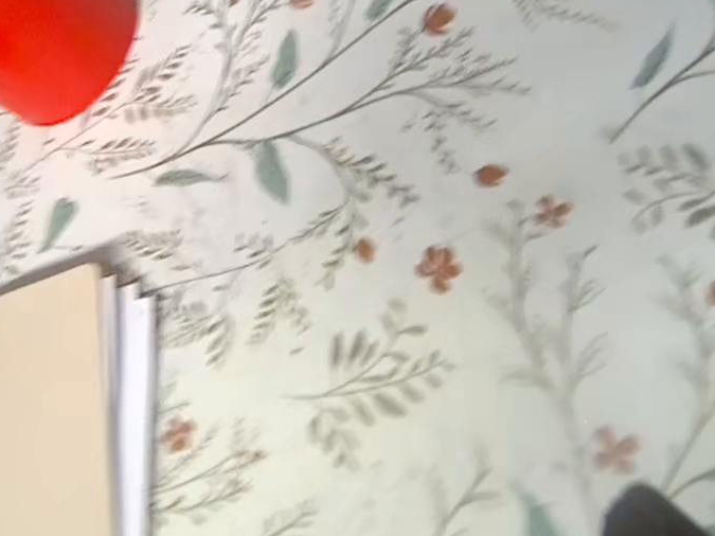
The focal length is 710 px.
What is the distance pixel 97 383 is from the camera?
1.088ft

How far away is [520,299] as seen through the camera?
0.272 metres

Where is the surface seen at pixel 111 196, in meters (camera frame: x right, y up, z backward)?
(-0.129, 0.035, -0.359)

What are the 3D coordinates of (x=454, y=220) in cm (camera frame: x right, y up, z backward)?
(3.6, 1.9, -28.8)

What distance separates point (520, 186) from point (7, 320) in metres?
0.263

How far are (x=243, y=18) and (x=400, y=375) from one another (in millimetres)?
189

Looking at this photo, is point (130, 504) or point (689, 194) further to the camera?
point (130, 504)

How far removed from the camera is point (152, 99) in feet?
1.199

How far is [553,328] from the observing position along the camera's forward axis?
0.876ft

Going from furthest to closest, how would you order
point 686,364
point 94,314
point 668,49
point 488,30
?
point 94,314
point 488,30
point 668,49
point 686,364

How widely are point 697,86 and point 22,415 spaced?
319 millimetres

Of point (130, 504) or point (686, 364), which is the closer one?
point (686, 364)

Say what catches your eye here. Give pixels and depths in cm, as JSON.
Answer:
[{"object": "files", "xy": [132, 466], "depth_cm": 31.5}]

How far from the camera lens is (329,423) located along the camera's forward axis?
288mm

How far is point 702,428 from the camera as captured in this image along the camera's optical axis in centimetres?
24.5

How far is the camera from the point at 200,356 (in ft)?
1.038

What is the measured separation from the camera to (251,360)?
0.306 m

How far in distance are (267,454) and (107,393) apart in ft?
0.283
